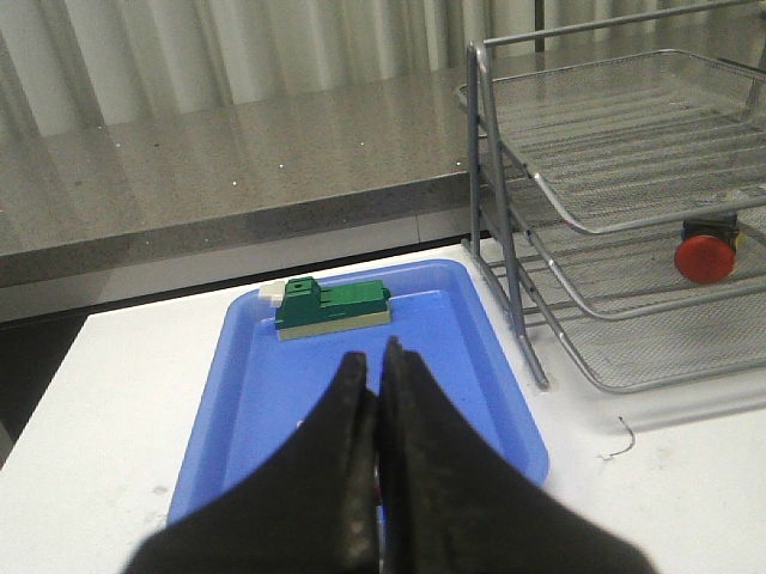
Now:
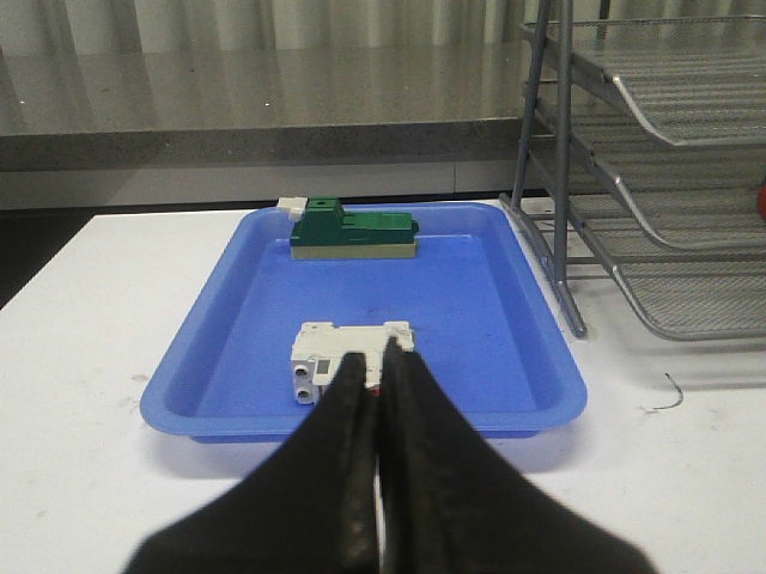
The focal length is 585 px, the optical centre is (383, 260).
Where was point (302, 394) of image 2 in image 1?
hidden
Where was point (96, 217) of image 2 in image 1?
[90, 317]
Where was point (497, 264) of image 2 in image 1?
[464, 323]
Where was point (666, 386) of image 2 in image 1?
[619, 430]
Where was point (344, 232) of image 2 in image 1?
[323, 310]
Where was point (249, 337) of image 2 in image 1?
[251, 432]
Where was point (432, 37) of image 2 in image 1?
[381, 73]
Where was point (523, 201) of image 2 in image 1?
[482, 244]
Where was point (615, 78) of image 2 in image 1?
[536, 175]
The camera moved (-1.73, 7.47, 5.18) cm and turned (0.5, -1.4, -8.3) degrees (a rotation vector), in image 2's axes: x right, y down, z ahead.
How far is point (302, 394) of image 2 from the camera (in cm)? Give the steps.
Same point in image 1: hidden, so can't triangulate
Depth by eye ≈ 37.2 cm
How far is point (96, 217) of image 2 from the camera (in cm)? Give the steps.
Same point in image 1: (90, 317)
Lens distortion: small
With the camera's turn undone = (90, 317) rotated by (-0.5, 1.4, 8.3) degrees = (102, 280)
Parallax in y = 280 − 217 = 63 px
Pixels from centre = 280 − 260 = 20 px
Depth = (focal length × move down − pixels from centre × move ahead) / parallax = (585 × 7.47 − 20 × 5.18) / 63 = (4369.95 − 103.6) / 63 = 4266.35 / 63 = 67.7 cm
